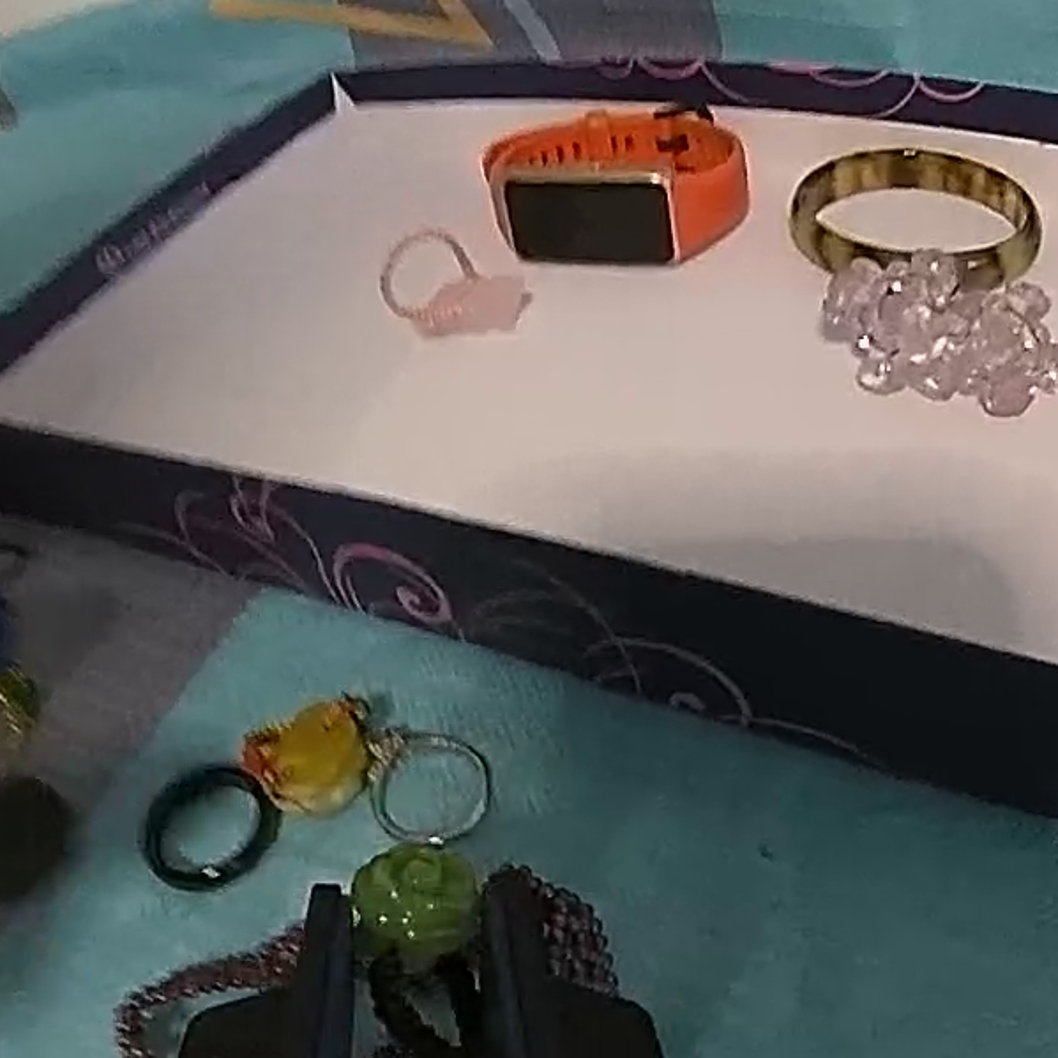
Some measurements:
Query: Would you mind estimating how wide the green bead near (417, 898) is in millimetres?
Result: Approx. 14mm.
Query: What distance is there between the orange watch near (603, 189) and the green bead near (417, 898) in millimetres?
Result: Approx. 180mm.
Query: Which of the two, the orange watch near (603, 189) or the green bead near (417, 898), is further from the camera?
Result: The orange watch.
